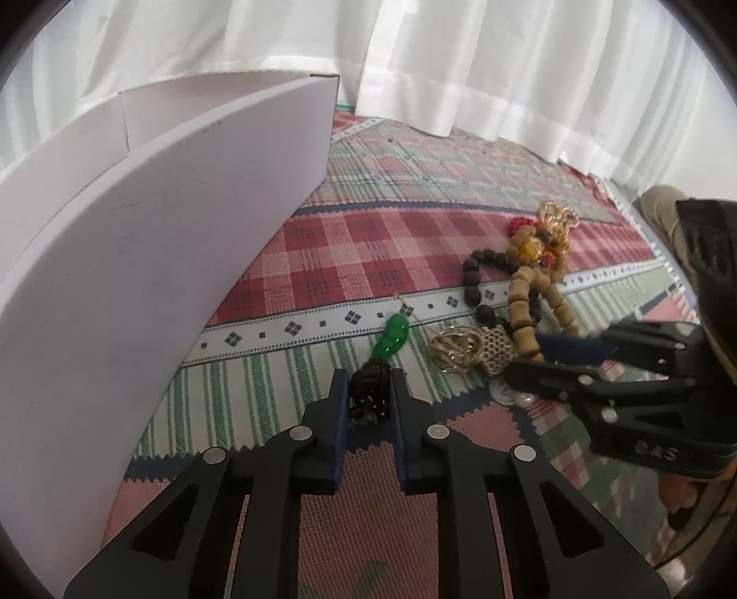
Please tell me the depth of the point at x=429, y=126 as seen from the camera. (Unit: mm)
348 mm

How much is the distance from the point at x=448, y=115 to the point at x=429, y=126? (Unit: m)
0.035 m

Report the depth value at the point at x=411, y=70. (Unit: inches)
12.0 in

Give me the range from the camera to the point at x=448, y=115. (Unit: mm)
335 mm

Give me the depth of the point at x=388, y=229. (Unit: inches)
8.1 in

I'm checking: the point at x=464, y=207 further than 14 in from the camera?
no

